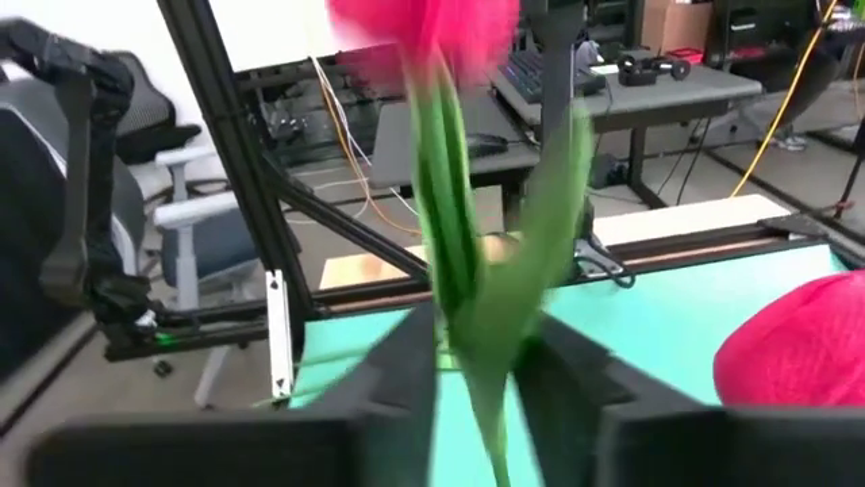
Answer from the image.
depth from camera for the pink tulip at (x=791, y=357) 3.7 in.
In which direction and by how much should the end effector translate sideways to align with the pink tulip at (x=791, y=357)? 2.6 in right.
